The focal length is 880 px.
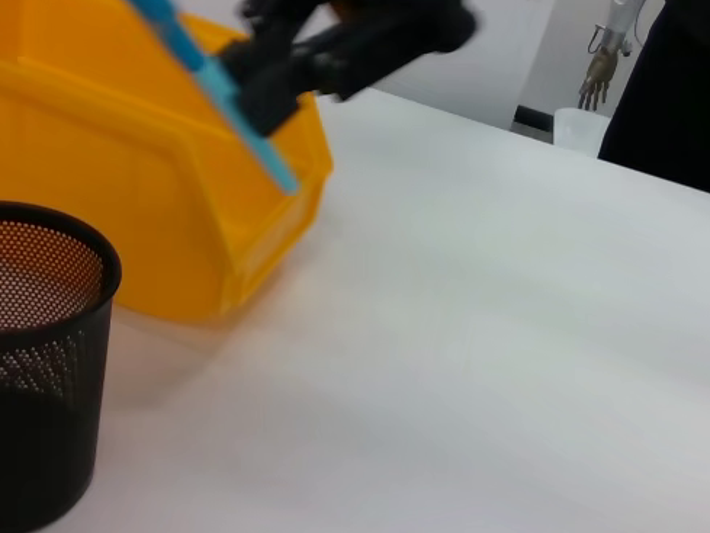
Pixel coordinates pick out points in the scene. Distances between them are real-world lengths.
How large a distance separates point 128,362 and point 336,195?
240mm

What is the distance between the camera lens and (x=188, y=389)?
1.435 ft

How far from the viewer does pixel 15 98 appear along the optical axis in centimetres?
41.8

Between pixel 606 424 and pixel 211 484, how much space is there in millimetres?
226

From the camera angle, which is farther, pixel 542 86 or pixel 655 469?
pixel 542 86

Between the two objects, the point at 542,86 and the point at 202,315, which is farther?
the point at 542,86

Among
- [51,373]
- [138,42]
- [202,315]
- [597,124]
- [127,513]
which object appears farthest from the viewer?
[597,124]

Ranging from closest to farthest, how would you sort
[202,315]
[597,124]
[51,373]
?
[51,373], [202,315], [597,124]

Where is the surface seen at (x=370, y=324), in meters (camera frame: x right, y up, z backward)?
(0.009, -0.034, -0.517)

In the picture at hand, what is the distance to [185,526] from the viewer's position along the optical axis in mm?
370

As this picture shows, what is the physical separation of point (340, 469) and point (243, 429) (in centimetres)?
5.1

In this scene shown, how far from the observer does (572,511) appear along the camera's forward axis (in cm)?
42.9

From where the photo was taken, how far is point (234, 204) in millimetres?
558

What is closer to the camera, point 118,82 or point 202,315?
point 202,315

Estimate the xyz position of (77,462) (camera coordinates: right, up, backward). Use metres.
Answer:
(-0.109, -0.078, -0.355)

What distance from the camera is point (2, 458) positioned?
0.32m

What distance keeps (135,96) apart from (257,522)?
0.938ft

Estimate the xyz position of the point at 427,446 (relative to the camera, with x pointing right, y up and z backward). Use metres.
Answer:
(0.036, -0.091, -0.443)

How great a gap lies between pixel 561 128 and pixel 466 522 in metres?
1.97

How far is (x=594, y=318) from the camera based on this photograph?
0.58 meters

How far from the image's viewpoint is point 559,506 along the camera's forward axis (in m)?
0.43

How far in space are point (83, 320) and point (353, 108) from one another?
0.51 m

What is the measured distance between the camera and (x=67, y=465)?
0.35m
